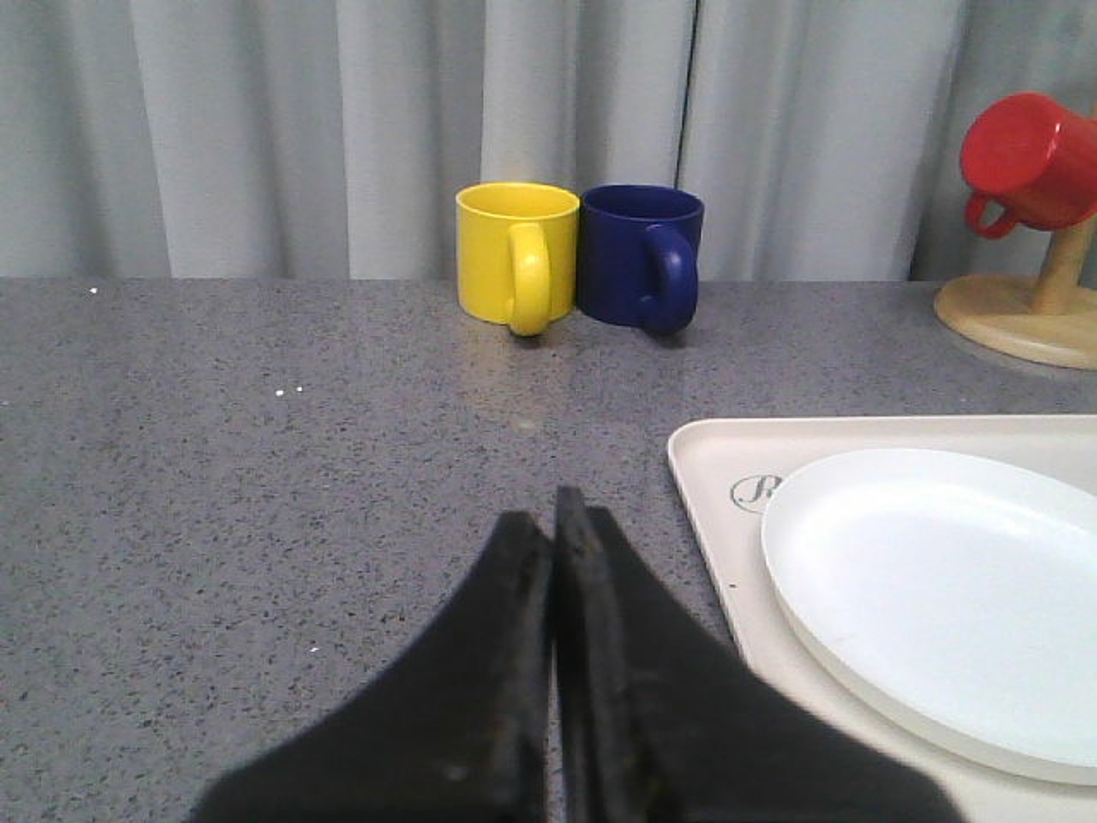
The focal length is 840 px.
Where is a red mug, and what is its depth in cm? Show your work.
Position in the image: (1031, 150)
Edge pixels: (1028, 93), (1028, 225)
Apparent span = 225 - 93 = 132 px
Actual span ≈ 8.3 cm
Depth = focal length · actual span / apparent span = 840 · 8.3 / 132 = 52.8 cm
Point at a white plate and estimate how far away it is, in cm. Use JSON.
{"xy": [935, 573], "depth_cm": 37.5}
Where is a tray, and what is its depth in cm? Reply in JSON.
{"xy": [729, 463], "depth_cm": 44.9}
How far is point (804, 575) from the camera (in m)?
0.370
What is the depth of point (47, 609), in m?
0.341
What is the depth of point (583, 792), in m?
0.087
